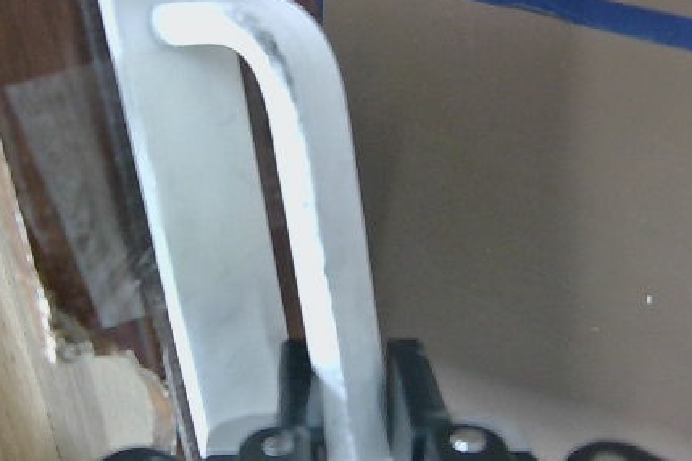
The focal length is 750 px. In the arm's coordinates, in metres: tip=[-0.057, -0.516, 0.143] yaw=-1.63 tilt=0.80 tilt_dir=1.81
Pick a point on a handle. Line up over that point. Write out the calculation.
Handle: at (312, 215)
Spot straight below the gripper: (647, 179)
Error right in the picture ≈ 0.006 m (measured parallel to the ground, though from here the point appears left of the landing spot)
Error up in the picture ≈ 0.046 m (measured parallel to the ground, though from here the point appears below the landing spot)
Picture right, in the arm's axes = (cos(yaw), sin(yaw)) = (cos(-1.63), sin(-1.63)) = (-0.059, -0.998)
Picture up, in the arm's axes = (-sin(yaw), cos(yaw)) = (0.998, -0.059)
Move = error right × picture right + error up × picture up = 0.006 × (-0.059, -0.998) + 0.046 × (0.998, -0.059) = (0.046, -0.009) m
Goal = tip + move = (-0.057, -0.516) + (0.046, -0.009) = (-0.011, -0.525) m
Distance to move = √(0.046² + (-0.009)²) = 0.047 m
Lined up already (within 0.02 m)? 0.047 ≥ 0.02, so no
